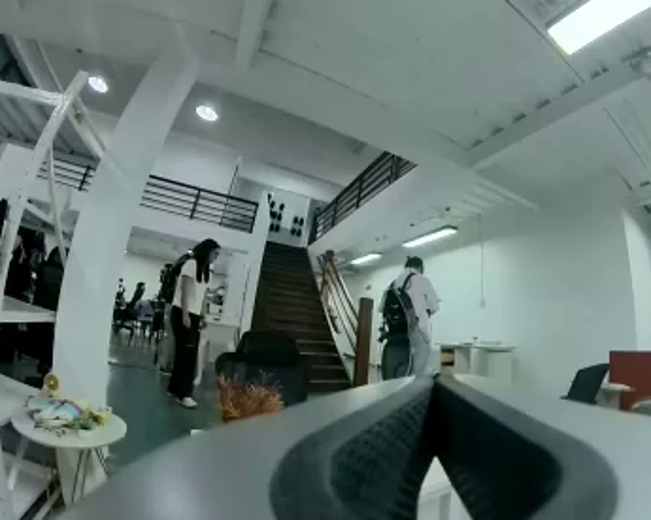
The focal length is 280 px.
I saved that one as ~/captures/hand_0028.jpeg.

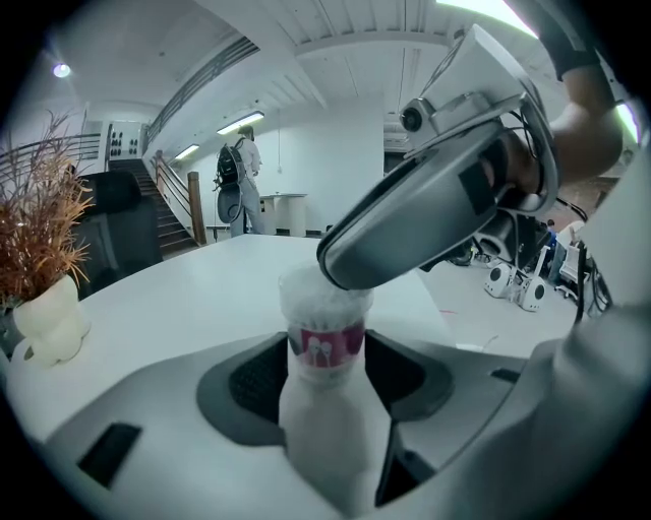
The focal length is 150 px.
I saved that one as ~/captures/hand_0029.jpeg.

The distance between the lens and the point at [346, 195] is 2.47 meters.
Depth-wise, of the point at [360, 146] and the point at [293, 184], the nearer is the point at [360, 146].
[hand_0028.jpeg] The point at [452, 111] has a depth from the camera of 1.84 meters.
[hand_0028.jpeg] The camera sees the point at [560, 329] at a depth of 2.15 meters.
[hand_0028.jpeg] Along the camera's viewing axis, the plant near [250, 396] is 0.91 meters out.
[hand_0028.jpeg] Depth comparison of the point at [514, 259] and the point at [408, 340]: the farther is the point at [514, 259].
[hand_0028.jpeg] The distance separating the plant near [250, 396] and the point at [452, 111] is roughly 2.16 meters.
